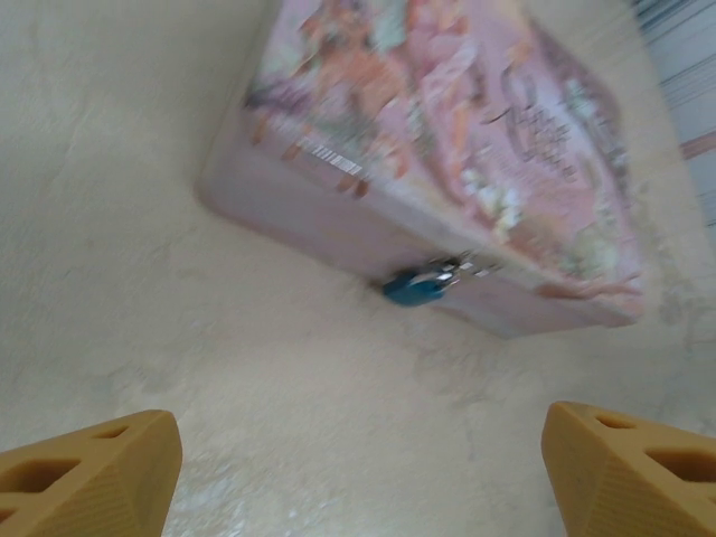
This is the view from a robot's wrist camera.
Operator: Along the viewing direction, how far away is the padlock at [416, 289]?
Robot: 228 millimeters.
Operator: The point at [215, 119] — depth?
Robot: 231 millimeters.
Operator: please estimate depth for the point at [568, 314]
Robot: 245 millimeters.
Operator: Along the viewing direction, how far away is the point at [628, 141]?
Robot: 521 millimeters.
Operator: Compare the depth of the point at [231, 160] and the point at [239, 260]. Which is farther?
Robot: The point at [239, 260].
